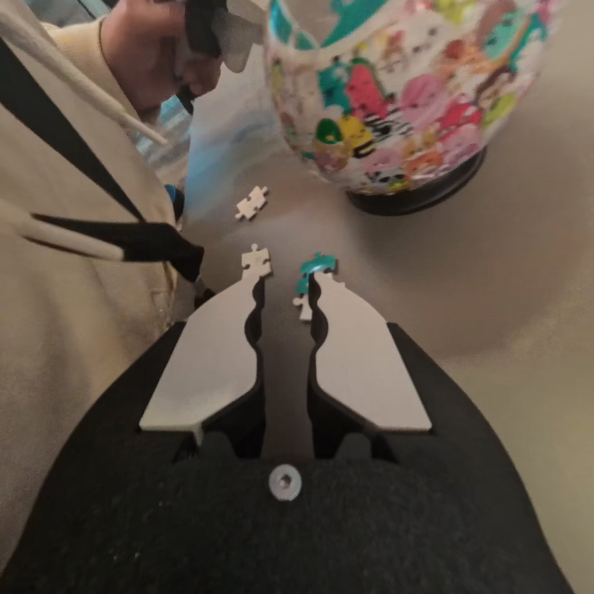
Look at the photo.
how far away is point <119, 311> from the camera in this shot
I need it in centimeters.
18.7 centimeters.

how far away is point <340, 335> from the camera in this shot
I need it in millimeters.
89 millimeters.

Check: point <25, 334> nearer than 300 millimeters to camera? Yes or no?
Yes.

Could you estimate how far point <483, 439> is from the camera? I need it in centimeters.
6.2 centimeters.

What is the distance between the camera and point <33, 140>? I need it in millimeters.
178 millimeters.

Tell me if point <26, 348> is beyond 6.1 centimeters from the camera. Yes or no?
Yes.

